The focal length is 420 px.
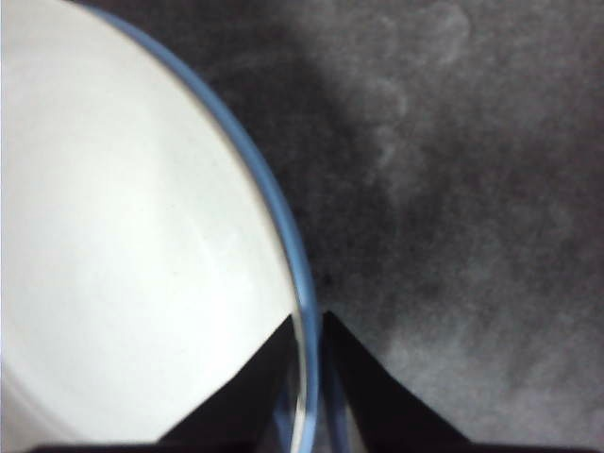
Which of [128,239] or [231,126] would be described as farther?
[128,239]

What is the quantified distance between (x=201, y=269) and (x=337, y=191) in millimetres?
55

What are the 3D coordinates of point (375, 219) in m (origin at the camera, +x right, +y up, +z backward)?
(0.019, 0.002, -0.121)

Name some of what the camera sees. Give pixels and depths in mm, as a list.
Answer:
- white plate [124,236]: 154 mm

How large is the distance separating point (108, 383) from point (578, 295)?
0.561 ft

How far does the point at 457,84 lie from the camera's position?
10.4cm

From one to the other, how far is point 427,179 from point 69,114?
4.78 inches

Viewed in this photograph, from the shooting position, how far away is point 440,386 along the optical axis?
123 millimetres

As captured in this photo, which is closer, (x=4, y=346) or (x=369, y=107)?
(x=369, y=107)

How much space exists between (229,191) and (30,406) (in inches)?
6.06

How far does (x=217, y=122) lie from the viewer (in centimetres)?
12.5

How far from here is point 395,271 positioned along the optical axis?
12.2 centimetres

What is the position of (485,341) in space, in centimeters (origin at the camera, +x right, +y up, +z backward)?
(4.7, -3.1, -11.5)

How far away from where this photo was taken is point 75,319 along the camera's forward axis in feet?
0.572

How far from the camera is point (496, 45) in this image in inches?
3.87

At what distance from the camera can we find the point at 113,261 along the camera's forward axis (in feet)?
0.521

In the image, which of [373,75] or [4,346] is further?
[4,346]

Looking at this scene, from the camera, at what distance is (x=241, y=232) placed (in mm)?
133
